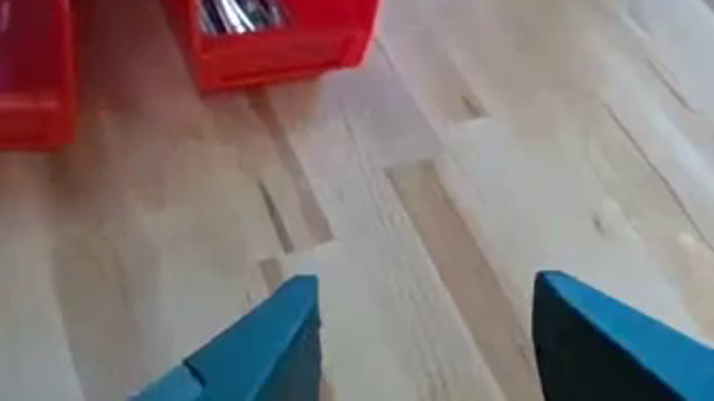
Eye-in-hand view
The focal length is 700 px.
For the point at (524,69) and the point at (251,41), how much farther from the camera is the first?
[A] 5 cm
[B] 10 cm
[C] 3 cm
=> [B] 10 cm
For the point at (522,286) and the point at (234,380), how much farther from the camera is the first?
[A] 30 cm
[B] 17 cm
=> [A] 30 cm
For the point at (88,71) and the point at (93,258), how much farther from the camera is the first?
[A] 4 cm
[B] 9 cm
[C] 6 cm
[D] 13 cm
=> [C] 6 cm
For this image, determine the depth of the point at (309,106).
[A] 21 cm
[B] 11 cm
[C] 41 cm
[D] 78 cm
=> [C] 41 cm
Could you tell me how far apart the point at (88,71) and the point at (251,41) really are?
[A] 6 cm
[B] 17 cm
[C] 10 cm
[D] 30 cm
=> [C] 10 cm
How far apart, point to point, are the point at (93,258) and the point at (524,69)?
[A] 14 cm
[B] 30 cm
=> [B] 30 cm
